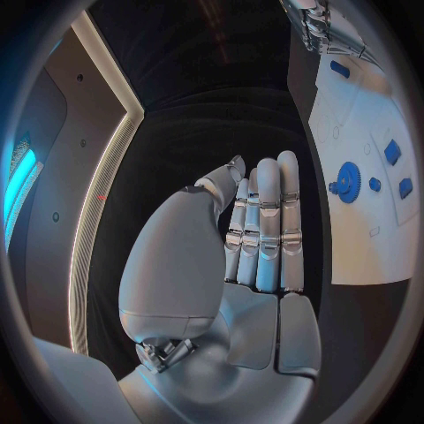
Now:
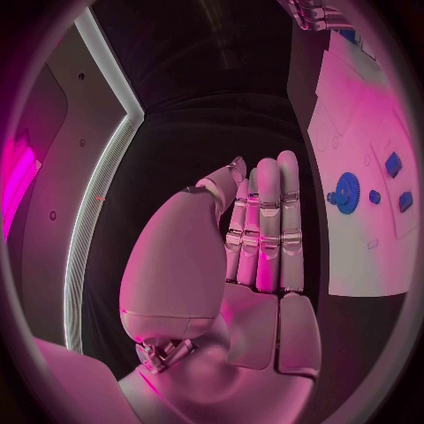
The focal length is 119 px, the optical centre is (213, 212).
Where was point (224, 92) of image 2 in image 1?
[224, 86]
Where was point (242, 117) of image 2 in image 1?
[242, 111]
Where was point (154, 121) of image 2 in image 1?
[154, 118]
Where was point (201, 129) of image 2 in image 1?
[202, 124]
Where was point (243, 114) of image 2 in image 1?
[243, 108]
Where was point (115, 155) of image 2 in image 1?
[116, 154]
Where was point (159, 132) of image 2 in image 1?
[159, 130]
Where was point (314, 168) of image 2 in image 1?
[315, 159]
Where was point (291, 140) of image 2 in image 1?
[291, 133]
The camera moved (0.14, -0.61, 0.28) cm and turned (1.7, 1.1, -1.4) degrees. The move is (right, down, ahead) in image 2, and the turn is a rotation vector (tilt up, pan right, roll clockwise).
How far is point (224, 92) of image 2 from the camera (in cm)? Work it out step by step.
Match in image 1: (224, 86)
Lens distortion: small
Without the rotation = (224, 86) rotated by (-1.7, -1.1, 1.4) degrees = (224, 94)
Parallax in y = 94 - 92 = 2 px, too small to triangulate
Depth by eye ~ 100.8 cm
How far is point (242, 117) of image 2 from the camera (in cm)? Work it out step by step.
Match in image 1: (242, 111)
Lens distortion: too large to triangulate
Depth by eye ~ 82.8 cm
